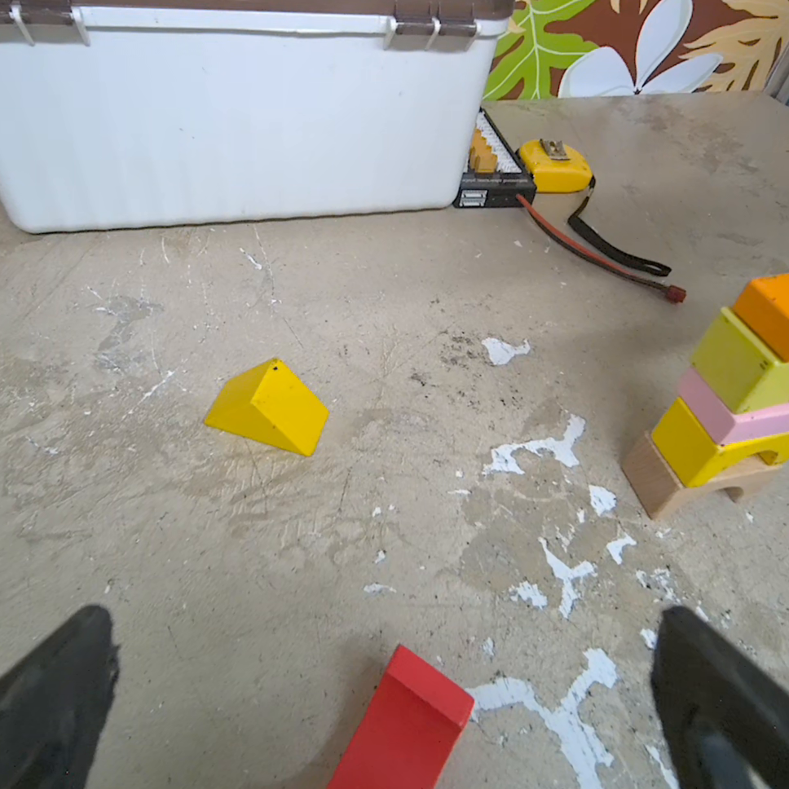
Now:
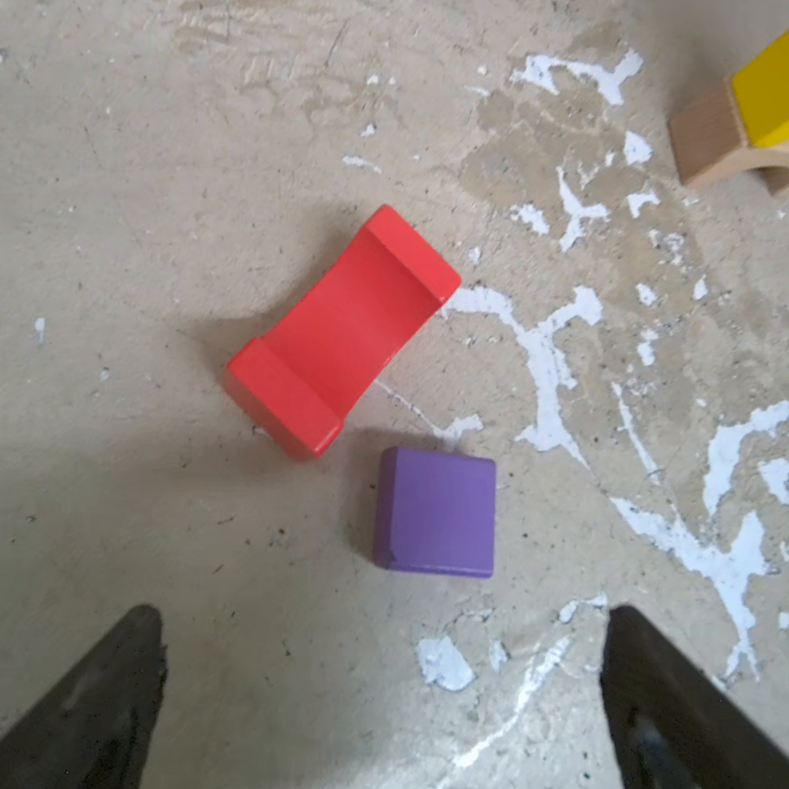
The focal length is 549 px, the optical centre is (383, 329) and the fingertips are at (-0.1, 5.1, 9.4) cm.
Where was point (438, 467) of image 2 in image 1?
out of view
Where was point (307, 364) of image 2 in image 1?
out of view
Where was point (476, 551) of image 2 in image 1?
out of view
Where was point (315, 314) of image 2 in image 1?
[358, 770]
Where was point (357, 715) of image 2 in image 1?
out of view
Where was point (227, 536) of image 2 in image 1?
out of view
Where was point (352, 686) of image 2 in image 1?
out of view
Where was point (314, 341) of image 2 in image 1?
out of view
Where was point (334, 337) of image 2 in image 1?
[379, 781]
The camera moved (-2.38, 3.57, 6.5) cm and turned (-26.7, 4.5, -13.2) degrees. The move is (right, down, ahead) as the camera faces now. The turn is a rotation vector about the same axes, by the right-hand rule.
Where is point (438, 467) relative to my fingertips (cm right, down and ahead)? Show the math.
Same point in image 1: out of view, so can't triangulate
Depth: about 14.9 cm
Right of the camera: about 1.5 cm
Down from the camera: about 3.5 cm
From the fingertips = (right, down, depth) - fingertips = (1.5, 3.5, 14.9) - (-0.1, 5.1, 9.4) = (1.6, -1.6, 5.5) cm
Would the fingertips close on that exact spot? no
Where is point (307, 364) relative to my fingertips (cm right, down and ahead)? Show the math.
Same point in image 1: out of view, so can't triangulate
Depth: about 14.6 cm
Right of the camera = (x - centre x) * depth / focal length = (307 - 383) * 14.6 / 549 = -2.0 cm
Down from the camera = (y - centre y) * depth / focal length = (364 - 329) * 14.6 / 549 = 0.9 cm
From the fingertips = (right, down, depth) - fingertips = (-2.0, 0.9, 14.6) - (-0.1, 5.1, 9.4) = (-1.9, -4.2, 5.2) cm
Would the fingertips close on that exact spot? no
